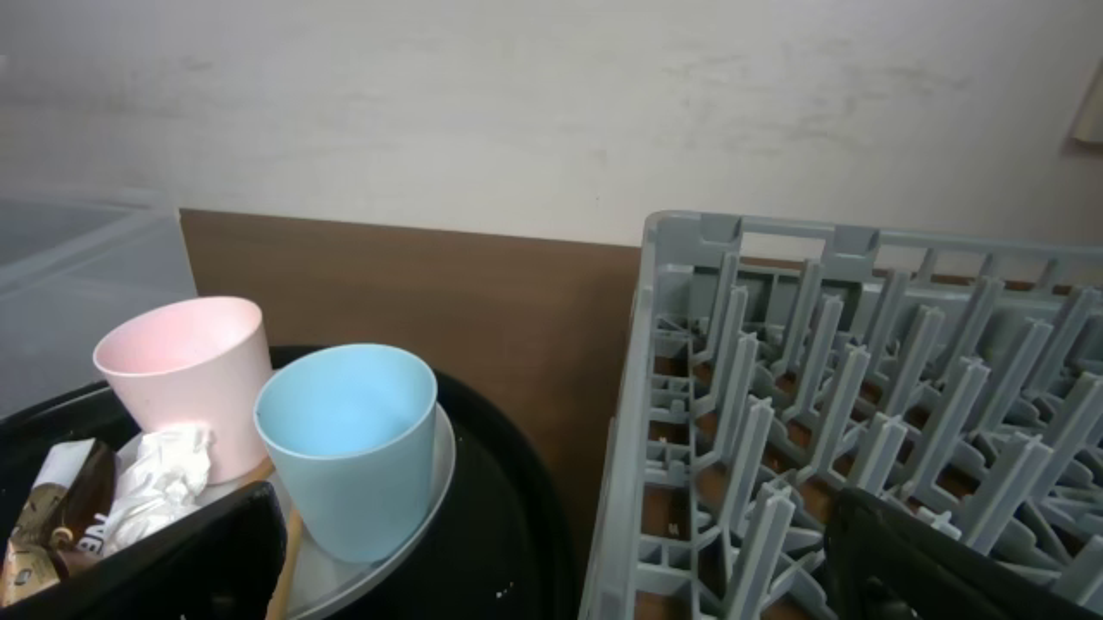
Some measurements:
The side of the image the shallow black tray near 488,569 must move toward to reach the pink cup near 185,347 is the left.
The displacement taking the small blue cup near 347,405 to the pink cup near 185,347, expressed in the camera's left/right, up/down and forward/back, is 105 millimeters to the left, 27 millimeters up and 36 millimeters forward.
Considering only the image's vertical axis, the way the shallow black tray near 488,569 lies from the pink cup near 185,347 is down.
